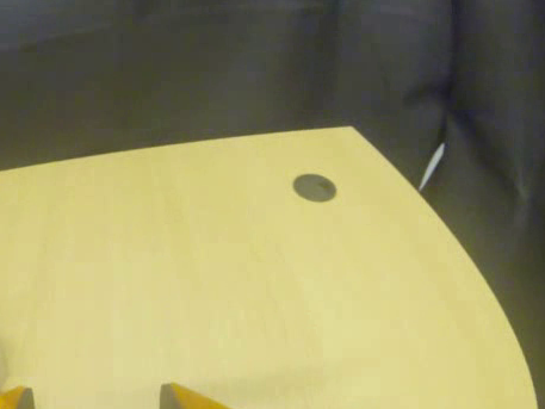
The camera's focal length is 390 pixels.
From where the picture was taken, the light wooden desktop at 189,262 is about 14 in away.
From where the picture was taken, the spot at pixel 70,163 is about 19 in away.
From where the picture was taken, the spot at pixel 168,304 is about 13 in away.
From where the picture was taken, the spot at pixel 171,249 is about 15 in away.
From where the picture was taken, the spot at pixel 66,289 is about 12 in away.
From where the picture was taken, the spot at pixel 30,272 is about 13 in away.
